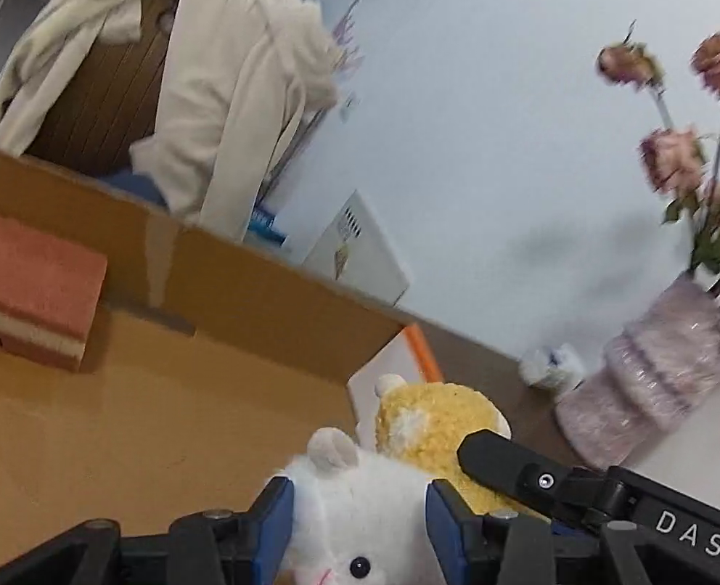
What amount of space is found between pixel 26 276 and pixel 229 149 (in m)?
0.665

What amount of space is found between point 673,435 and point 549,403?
0.172 metres

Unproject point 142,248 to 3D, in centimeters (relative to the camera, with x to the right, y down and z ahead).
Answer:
(-12.6, -2.8, 29.8)

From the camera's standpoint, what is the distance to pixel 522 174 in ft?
3.183

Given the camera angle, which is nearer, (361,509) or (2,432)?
(361,509)

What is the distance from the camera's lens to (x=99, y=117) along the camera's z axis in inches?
31.14

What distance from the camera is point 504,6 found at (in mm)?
1199

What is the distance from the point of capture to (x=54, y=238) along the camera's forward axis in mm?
270

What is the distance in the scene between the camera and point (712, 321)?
1.600ft

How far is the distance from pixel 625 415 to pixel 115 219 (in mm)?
545

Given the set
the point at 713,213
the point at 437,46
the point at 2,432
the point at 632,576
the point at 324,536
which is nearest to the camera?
the point at 632,576

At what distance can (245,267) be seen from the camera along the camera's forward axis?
0.324 meters

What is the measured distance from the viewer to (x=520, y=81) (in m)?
1.062

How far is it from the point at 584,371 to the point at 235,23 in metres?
0.747

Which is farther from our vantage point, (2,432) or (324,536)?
(2,432)

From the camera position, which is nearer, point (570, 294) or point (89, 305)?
point (89, 305)

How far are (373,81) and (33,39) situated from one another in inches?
44.40

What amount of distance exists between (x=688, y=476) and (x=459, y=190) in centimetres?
73.2

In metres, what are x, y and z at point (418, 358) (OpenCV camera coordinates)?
(0.038, 0.043, 0.353)

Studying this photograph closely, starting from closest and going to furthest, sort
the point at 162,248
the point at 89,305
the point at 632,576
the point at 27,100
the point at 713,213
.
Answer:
the point at 632,576 → the point at 89,305 → the point at 162,248 → the point at 713,213 → the point at 27,100

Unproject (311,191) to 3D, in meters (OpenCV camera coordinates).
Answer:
(-0.149, -0.317, 1.668)

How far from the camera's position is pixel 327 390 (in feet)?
1.246

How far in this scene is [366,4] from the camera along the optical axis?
1938mm
